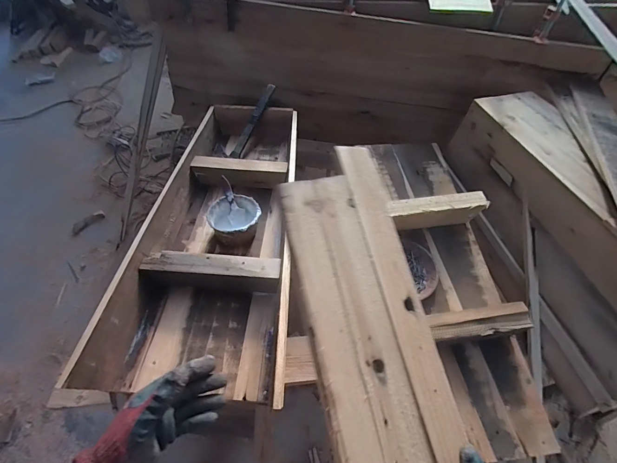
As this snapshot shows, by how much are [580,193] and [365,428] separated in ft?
2.709

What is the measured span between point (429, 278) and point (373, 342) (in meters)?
0.446

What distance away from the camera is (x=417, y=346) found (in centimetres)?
48.0

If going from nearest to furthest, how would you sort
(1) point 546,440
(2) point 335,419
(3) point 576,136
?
1. (2) point 335,419
2. (1) point 546,440
3. (3) point 576,136

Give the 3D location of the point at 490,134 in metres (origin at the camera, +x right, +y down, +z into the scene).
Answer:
(0.610, -0.324, 1.067)

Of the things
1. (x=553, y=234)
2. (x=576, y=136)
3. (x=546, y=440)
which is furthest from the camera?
(x=576, y=136)

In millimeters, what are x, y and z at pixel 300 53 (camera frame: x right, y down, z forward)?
(-32, -746, 1337)

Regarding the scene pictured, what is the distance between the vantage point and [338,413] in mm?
415

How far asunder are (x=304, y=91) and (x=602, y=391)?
142.1 centimetres

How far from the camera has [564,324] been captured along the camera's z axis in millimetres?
879

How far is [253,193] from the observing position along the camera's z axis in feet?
3.307

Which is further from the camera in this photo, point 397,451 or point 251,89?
point 251,89

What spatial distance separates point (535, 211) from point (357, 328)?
0.753 meters

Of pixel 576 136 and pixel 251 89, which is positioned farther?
pixel 251 89

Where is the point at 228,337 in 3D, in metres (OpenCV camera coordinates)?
(-0.185, 0.246, 0.738)

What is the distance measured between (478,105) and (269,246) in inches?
34.13

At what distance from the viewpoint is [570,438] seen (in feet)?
4.237

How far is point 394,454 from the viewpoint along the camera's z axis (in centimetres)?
41.4

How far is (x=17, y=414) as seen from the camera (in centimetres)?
132.5

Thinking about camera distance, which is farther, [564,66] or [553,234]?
[564,66]

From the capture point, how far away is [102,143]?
7.165ft

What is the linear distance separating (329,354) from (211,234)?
1.944 feet

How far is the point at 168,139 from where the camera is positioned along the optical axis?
5.932 ft
